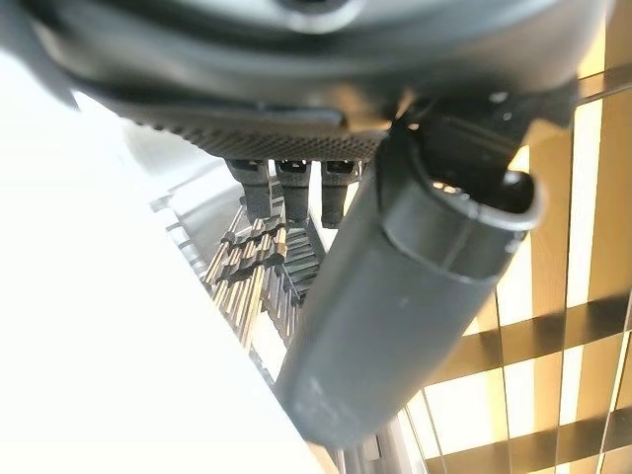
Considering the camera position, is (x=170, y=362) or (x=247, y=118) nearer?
(x=247, y=118)

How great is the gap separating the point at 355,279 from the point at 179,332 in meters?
0.047

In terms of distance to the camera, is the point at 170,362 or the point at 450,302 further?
the point at 170,362

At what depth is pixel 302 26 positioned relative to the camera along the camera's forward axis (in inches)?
1.75

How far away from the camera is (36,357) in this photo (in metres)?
0.072

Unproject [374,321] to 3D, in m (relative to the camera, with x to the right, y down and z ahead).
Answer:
(0.010, 0.016, 0.065)

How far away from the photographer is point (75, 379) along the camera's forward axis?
0.076 m

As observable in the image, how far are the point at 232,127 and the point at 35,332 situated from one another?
65mm

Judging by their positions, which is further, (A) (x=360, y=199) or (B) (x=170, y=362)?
(B) (x=170, y=362)

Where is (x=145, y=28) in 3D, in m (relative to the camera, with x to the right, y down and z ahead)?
(-0.027, -0.033, 0.044)

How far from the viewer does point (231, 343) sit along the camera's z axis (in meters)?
0.083

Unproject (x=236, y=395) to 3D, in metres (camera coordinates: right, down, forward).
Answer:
(-0.024, 0.038, 0.078)

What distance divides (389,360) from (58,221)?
7.4 centimetres

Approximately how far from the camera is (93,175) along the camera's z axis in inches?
2.56

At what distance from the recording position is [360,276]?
6.2 centimetres

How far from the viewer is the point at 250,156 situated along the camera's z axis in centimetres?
8.3

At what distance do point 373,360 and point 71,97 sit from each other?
0.087m

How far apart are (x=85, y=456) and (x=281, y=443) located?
0.048 meters

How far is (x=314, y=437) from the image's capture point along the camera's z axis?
8.9 centimetres

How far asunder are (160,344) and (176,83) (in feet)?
0.244

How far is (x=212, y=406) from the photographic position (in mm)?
72
